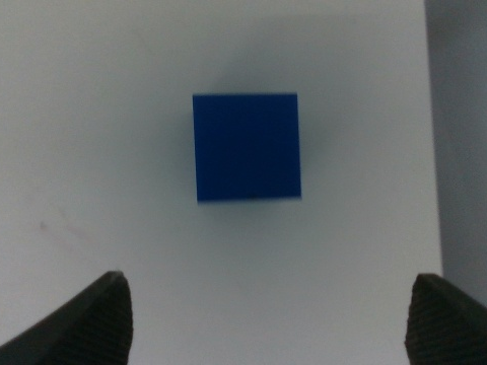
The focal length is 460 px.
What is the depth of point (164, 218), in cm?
26.2
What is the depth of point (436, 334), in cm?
10.3
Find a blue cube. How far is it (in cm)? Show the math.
Location: (247, 147)
Opposite edges: (245, 94), (249, 199)
Size in the image = √((249 − 245)² + (199 − 94)²) = 105 px
Real size ≈ 5.1 cm
Depth = focal length × real size ÷ size in the image = 460 × 5.1 ÷ 105 = 22.3 cm
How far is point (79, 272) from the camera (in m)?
0.256
